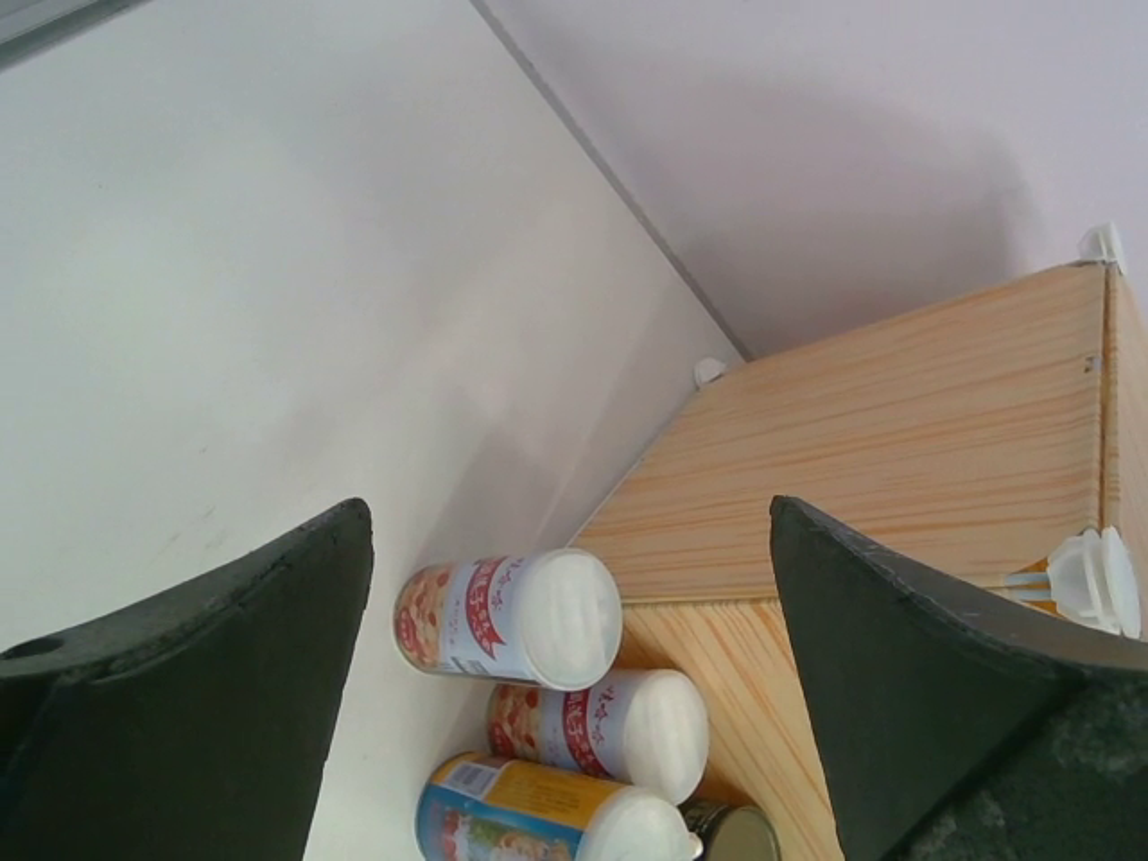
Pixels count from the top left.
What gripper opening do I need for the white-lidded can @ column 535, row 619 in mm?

57 millimetres

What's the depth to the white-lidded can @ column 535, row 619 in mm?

322 millimetres

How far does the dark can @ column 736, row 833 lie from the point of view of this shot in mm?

398 millimetres

